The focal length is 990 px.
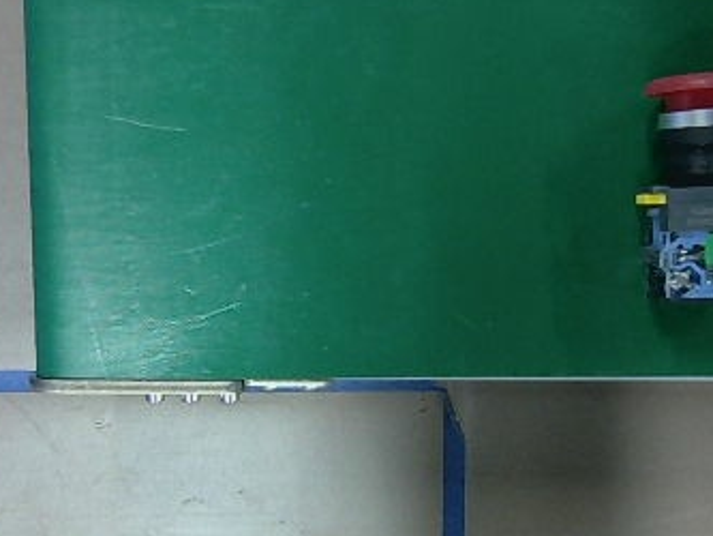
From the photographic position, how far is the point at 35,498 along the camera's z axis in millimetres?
446

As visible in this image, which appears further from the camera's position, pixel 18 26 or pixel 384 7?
pixel 18 26

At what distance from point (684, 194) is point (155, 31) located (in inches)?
7.79

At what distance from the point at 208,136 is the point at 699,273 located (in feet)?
0.600

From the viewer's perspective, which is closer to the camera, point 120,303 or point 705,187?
point 705,187

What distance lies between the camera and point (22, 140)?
0.442m

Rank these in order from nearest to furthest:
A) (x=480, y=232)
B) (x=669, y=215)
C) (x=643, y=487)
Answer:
(x=669, y=215) → (x=480, y=232) → (x=643, y=487)

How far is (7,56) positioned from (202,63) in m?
0.119

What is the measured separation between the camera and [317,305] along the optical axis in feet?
1.217

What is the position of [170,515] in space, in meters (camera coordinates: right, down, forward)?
(-0.084, 0.112, 0.444)

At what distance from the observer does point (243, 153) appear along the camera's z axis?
0.371m

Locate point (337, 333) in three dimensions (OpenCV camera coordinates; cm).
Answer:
(-0.7, 2.4, 37.1)

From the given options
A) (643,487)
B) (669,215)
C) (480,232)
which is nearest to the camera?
(669,215)

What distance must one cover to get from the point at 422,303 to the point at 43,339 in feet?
0.467

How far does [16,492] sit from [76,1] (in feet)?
0.712

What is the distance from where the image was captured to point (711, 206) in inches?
13.64

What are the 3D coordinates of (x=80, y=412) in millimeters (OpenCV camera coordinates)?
(-124, 65, 444)

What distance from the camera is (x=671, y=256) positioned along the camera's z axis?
347mm

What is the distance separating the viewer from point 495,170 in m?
0.369

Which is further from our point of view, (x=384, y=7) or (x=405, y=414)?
(x=405, y=414)

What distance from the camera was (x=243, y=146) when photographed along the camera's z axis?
37.1 centimetres

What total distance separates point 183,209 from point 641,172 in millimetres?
170

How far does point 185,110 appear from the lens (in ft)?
1.218
